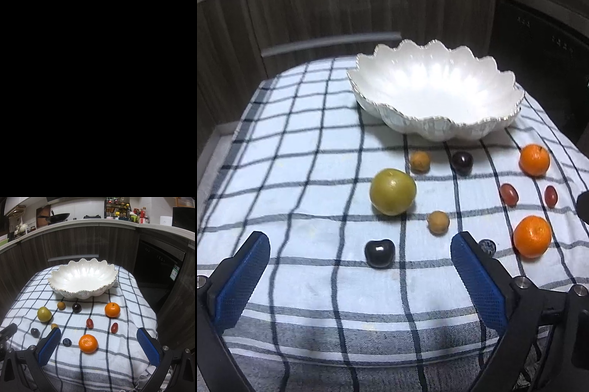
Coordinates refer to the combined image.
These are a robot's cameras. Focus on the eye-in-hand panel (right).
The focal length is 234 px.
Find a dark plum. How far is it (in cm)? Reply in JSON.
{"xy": [379, 253], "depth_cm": 19.8}
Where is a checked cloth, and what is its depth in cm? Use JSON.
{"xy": [306, 175], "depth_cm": 29.2}
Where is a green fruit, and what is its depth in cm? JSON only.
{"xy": [393, 192], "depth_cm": 22.0}
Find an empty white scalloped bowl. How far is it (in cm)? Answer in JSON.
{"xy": [439, 91], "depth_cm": 39.9}
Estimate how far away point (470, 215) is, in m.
0.236
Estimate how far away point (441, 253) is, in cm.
21.1
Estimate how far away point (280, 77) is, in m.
0.488
